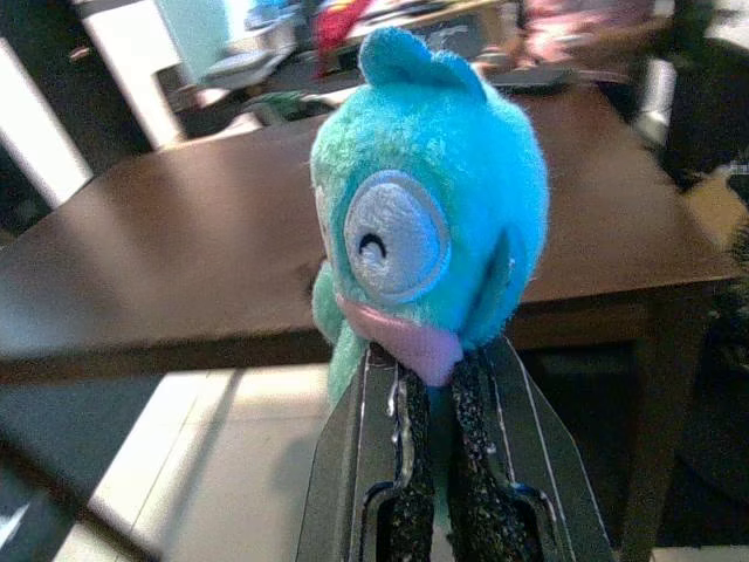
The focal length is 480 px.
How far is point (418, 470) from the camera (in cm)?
6.8
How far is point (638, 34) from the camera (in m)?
0.994
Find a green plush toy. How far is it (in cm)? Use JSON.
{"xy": [430, 170], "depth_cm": 7.4}
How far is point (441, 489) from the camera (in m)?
0.079
